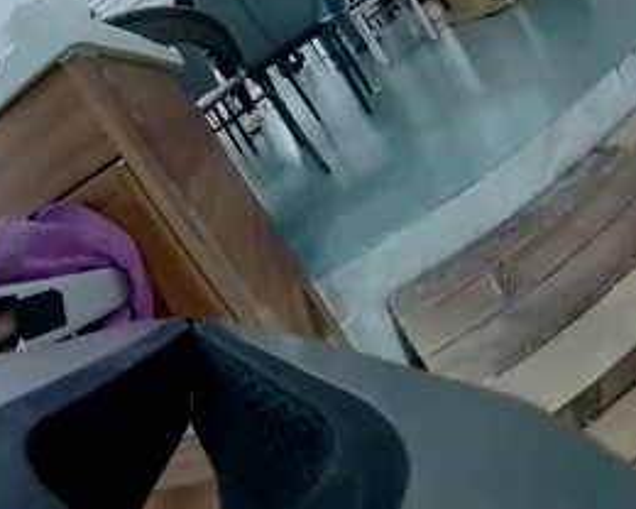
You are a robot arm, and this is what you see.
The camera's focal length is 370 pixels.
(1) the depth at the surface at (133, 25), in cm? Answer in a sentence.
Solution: The estimated depth of the surface at (133, 25) from the camera is 57.1 cm.
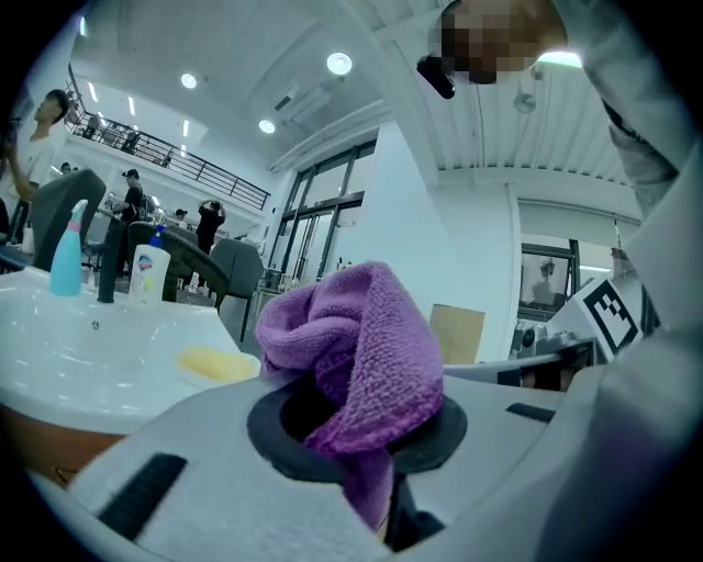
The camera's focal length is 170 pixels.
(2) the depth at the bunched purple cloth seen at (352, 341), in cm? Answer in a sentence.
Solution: The estimated depth of the bunched purple cloth seen at (352, 341) from the camera is 8.1 cm.
